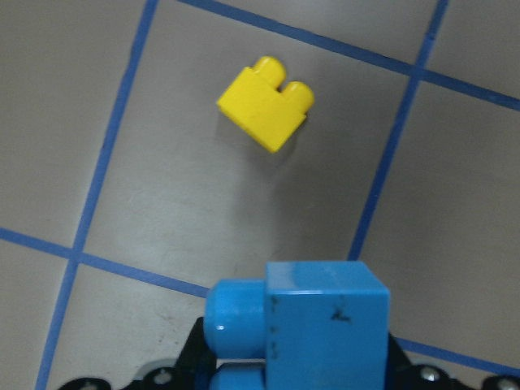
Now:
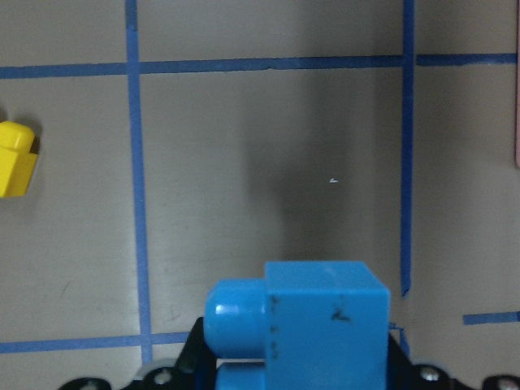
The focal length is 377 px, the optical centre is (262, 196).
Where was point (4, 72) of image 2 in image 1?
[295, 34]
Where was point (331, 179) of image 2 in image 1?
out of view
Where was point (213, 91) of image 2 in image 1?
[477, 117]
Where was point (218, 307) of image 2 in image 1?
moved
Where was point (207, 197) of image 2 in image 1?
[435, 213]
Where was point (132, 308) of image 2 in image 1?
hidden
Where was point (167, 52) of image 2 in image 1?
[450, 67]
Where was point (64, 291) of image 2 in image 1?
[272, 255]
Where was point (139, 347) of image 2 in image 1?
hidden
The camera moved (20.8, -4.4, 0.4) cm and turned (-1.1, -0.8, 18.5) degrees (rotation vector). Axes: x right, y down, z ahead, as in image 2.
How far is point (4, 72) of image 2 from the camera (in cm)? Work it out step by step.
Match in image 1: (295, 34)
Lens distortion: small
With the camera's turn undone = (295, 34) rotated by (1.1, 0.8, -18.5) degrees = (246, 22)
Parallax in x = 246 - 4 = 242 px
Pixels from centre = 246 - 262 = -16 px
Depth = (focal length * move right - pixels from centre * move ahead) / parallax = (377 * 20.8 - (-16) * 0.4) / 242 = (7841.6 - (-6.4)) / 242 = 7848 / 242 = 32.4 cm
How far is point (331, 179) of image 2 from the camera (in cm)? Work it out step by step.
Match in image 1: out of view, so can't triangulate
Depth ≈ 34.0 cm
